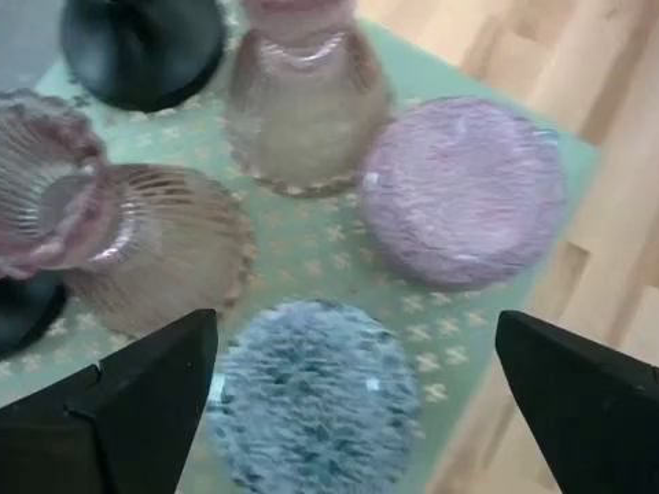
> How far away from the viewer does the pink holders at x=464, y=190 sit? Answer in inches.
I'd estimate 5.4 in.
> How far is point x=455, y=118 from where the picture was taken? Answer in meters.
It's roughly 0.142 m from the lens.
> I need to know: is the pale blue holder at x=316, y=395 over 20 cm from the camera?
no
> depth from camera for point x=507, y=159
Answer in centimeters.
14.0 cm.
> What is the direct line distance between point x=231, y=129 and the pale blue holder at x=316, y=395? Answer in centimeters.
They're about 10.6 cm apart.
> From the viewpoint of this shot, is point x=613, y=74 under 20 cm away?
no
